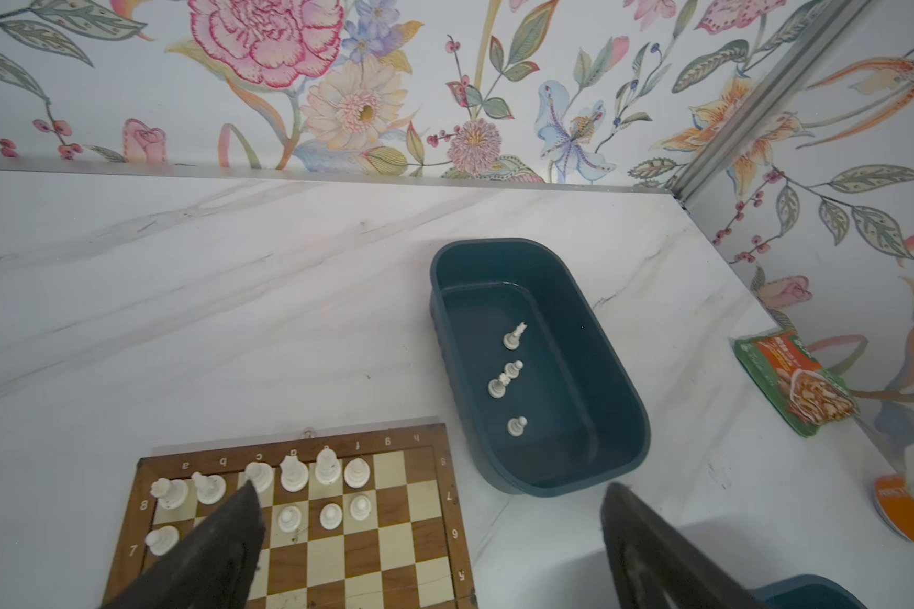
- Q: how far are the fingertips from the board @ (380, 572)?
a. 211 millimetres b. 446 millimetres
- a
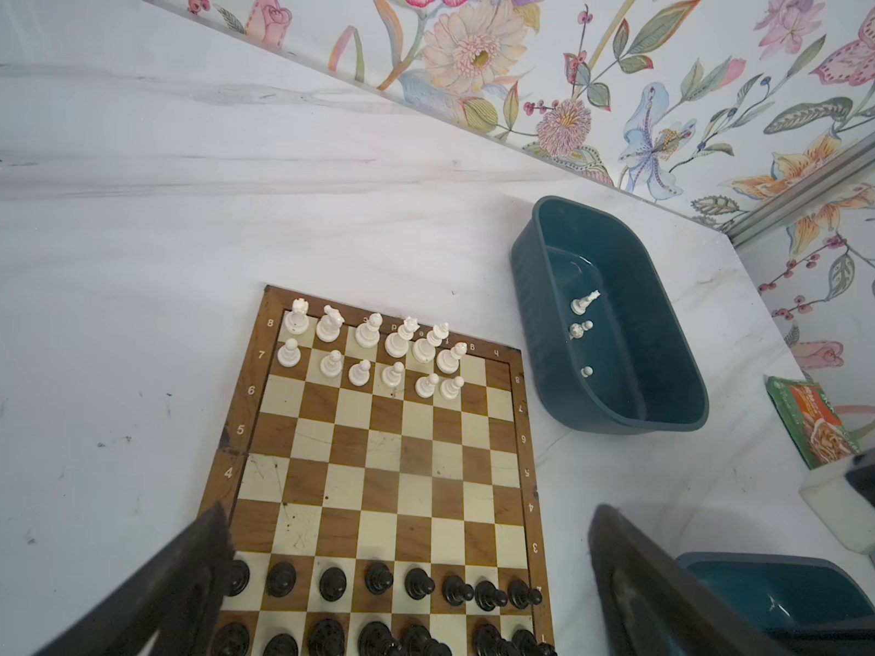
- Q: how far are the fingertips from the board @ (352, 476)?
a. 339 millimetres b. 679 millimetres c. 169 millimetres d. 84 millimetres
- c
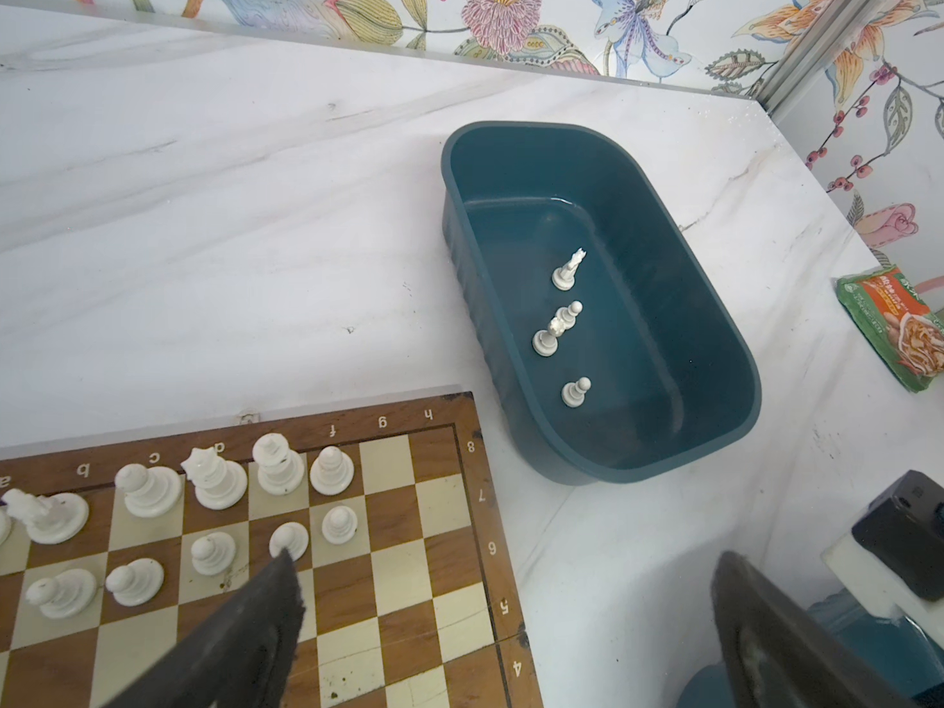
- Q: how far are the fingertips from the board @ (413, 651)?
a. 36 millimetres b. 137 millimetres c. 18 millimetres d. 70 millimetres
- b
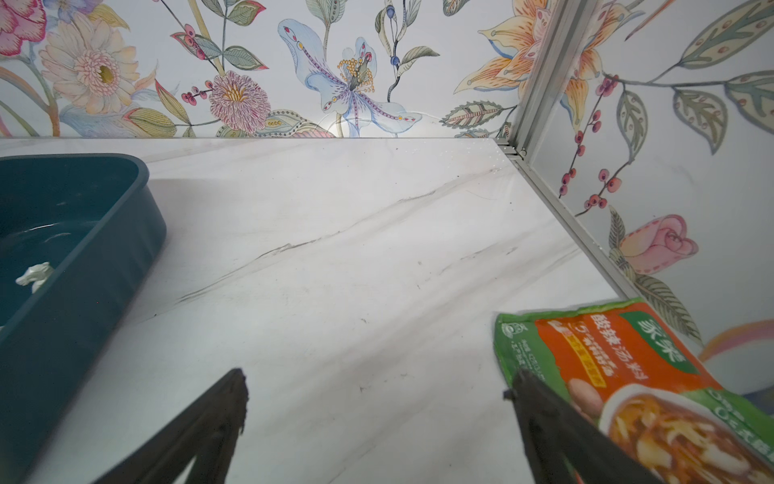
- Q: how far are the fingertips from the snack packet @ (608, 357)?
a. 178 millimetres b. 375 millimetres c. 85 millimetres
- a
